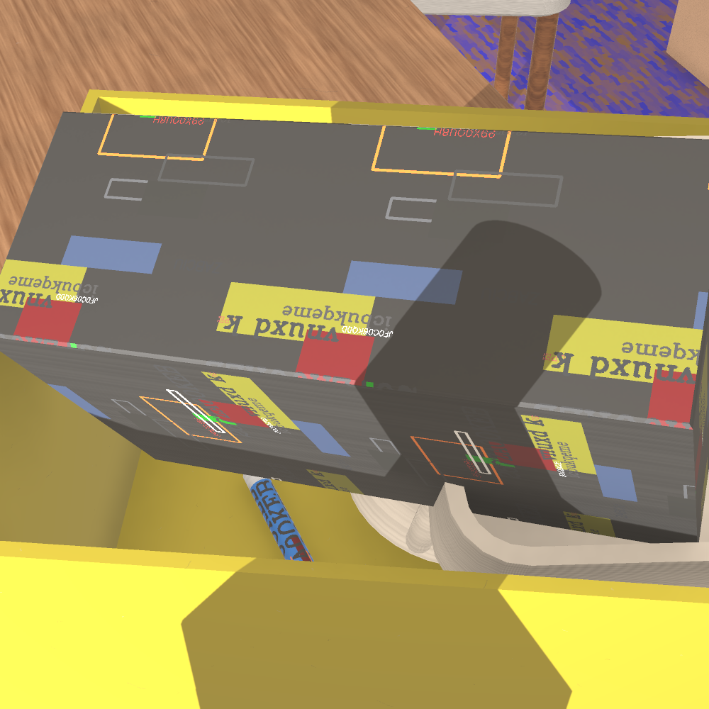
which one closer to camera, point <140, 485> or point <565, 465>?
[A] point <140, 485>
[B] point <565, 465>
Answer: B
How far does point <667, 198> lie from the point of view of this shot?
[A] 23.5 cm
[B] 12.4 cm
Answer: A
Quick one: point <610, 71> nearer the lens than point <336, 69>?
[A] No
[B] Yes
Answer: A
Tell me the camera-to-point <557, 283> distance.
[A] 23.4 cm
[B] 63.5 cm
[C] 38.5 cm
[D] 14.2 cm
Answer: A
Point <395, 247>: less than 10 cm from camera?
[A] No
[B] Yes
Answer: A
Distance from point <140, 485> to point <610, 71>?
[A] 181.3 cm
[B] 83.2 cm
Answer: A
